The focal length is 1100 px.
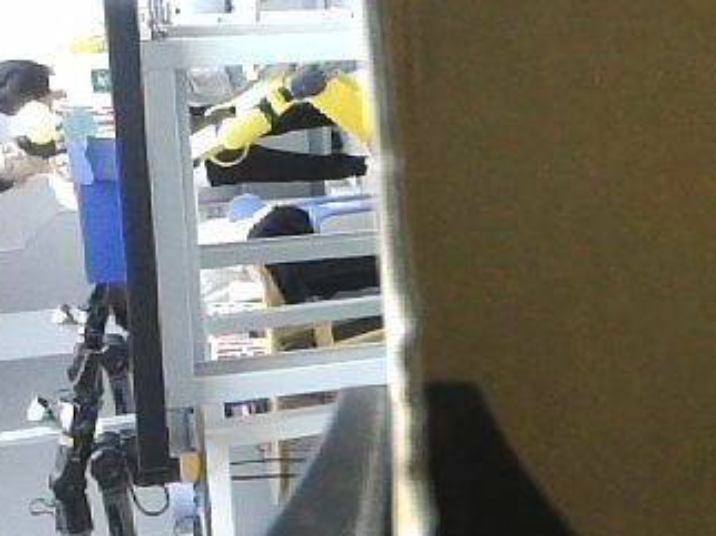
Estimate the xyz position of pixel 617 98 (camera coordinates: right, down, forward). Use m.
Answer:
(0.030, -0.020, 0.125)

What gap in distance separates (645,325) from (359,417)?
0.142 feet

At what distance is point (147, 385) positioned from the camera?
147.1cm

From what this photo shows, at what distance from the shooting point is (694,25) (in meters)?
0.124

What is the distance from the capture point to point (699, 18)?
0.124 metres

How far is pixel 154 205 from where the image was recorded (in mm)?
1411

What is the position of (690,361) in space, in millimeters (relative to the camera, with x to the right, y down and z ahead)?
(41, 11, 135)

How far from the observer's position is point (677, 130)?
12.7 centimetres

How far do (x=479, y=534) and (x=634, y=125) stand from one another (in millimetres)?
59

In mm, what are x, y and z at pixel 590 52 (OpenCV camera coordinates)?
(27, -25, 123)

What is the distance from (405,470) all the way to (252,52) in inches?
54.39

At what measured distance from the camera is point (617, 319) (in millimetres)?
132

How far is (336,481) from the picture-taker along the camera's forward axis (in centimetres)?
9.6

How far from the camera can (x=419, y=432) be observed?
4.09 inches

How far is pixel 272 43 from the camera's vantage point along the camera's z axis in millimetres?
1442
